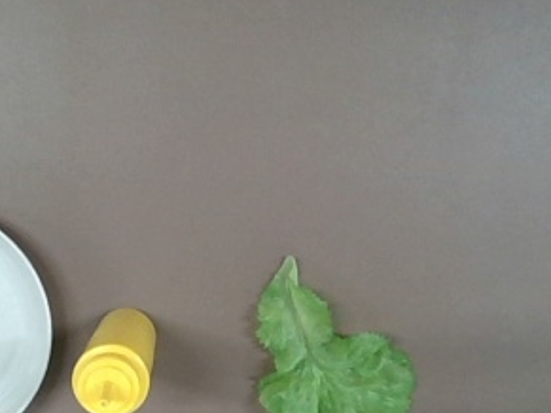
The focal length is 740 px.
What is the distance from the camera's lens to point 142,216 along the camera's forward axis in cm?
57.0

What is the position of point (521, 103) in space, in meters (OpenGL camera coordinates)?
(0.187, 0.077, -0.599)

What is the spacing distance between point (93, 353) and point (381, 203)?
0.866 ft

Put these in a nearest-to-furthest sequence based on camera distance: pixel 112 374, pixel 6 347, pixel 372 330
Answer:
pixel 112 374, pixel 6 347, pixel 372 330

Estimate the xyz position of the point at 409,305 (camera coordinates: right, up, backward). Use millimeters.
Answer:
(106, -81, -598)

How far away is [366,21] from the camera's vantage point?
582 millimetres

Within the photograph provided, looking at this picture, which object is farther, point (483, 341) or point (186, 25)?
point (483, 341)

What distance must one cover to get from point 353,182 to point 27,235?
259 mm

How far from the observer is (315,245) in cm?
58.7

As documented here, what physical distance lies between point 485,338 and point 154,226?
28.1 cm

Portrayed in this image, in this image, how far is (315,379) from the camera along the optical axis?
577 mm

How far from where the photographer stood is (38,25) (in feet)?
1.815

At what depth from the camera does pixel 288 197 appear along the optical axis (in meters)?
0.582

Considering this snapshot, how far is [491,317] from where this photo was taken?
606mm

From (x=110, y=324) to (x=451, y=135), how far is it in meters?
0.299

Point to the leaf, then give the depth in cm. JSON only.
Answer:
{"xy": [336, 381], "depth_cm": 58.1}

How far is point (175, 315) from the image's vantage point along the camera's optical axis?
0.577 m

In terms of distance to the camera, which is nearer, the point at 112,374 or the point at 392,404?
the point at 112,374
